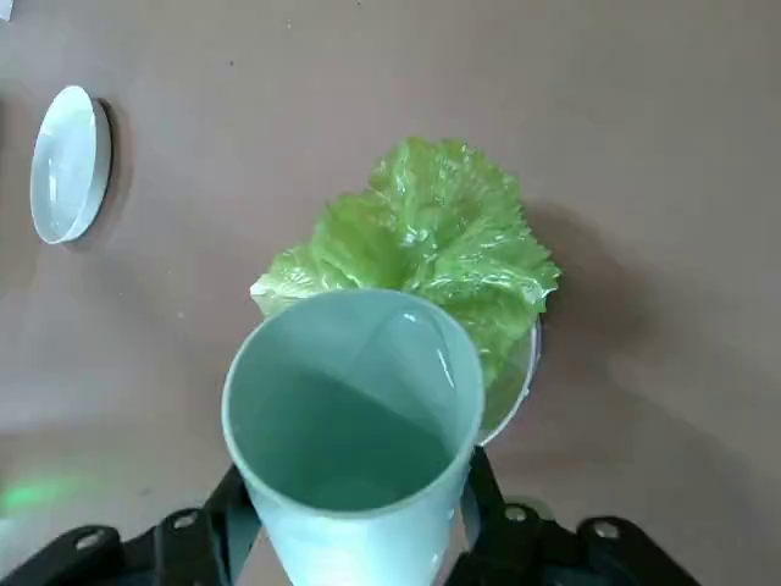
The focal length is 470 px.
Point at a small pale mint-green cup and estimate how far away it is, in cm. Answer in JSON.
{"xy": [354, 393], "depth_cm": 15.6}
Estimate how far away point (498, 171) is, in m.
0.20
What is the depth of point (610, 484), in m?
0.22
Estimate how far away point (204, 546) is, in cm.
9.6
